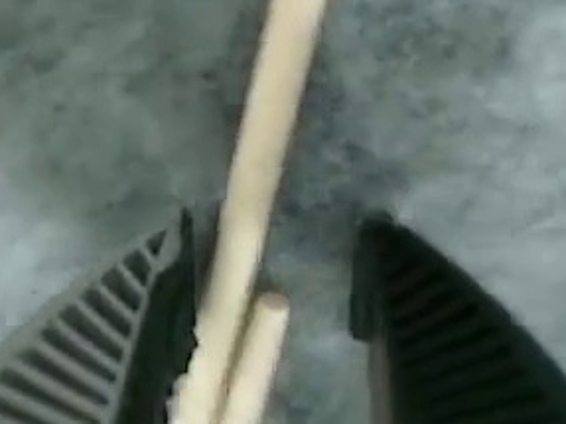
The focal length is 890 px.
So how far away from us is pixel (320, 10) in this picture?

Looking through the camera, pixel (320, 10) is about 10.8 centimeters away.

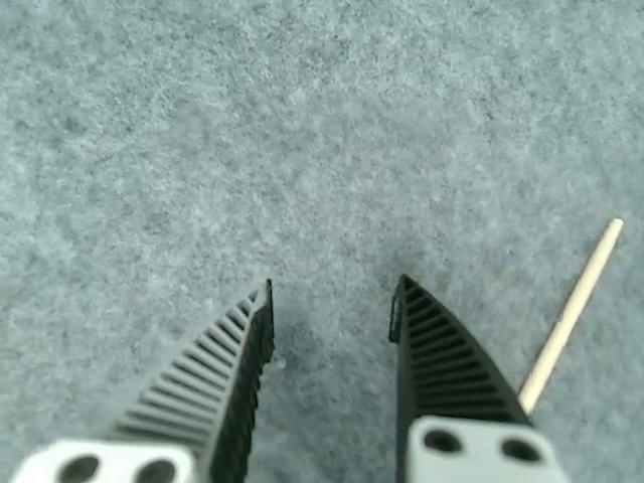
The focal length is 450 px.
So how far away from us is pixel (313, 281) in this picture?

Looking through the camera, pixel (313, 281) is about 15.7 centimeters away.

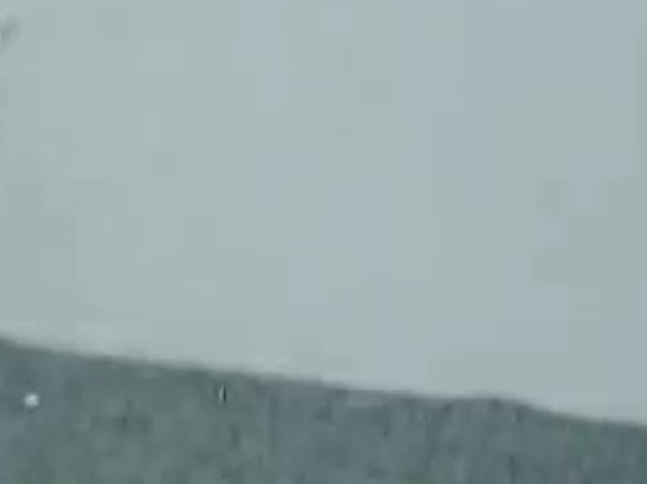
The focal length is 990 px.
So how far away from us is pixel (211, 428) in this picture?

Looking through the camera, pixel (211, 428) is about 46.9 centimeters away.

